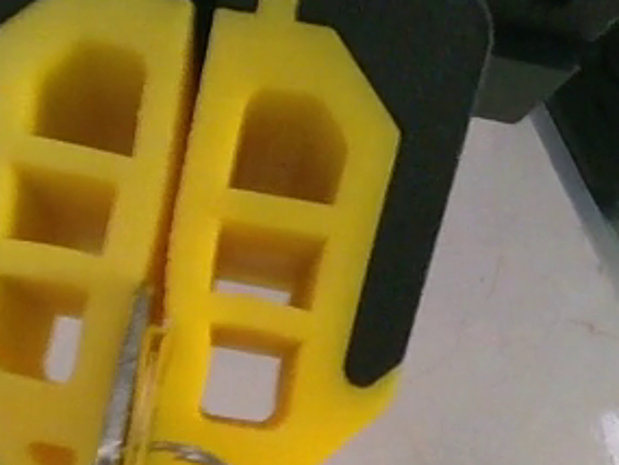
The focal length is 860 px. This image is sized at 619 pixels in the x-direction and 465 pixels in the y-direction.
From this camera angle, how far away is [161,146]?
3.26 inches

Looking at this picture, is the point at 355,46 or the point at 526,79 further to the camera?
the point at 526,79

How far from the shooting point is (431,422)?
31.5 centimetres

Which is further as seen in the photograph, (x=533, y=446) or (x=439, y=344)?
(x=439, y=344)

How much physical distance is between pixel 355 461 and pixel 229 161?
0.242m

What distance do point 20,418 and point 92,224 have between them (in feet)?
0.071

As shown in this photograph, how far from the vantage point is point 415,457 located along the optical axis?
0.307 meters

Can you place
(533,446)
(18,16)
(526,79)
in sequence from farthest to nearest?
(533,446)
(526,79)
(18,16)

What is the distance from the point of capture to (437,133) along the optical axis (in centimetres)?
8.5

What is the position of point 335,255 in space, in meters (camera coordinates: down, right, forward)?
(0.002, 0.002, 0.086)

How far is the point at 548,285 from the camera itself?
13.75 inches

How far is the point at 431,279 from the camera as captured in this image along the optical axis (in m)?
0.356

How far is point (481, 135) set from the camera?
0.405 metres

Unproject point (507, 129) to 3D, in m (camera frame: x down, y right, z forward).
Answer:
(-0.046, 0.089, 0.405)

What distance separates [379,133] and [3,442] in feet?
0.163

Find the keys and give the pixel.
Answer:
[124,398]

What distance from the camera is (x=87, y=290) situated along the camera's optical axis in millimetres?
84

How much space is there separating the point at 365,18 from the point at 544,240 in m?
0.296
